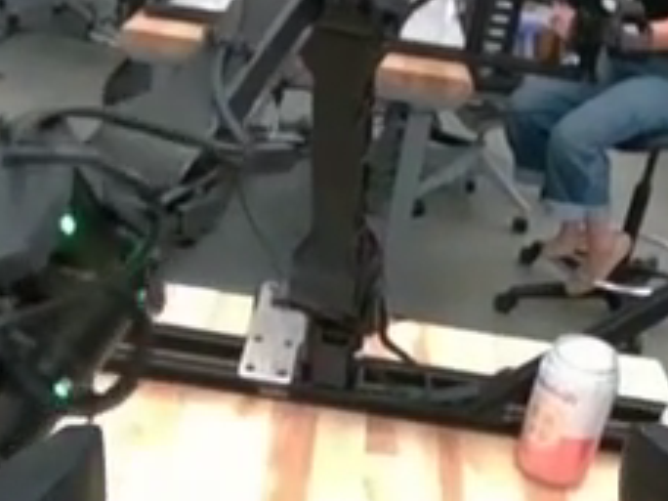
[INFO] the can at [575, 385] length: 134 mm
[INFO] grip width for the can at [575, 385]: 63 mm
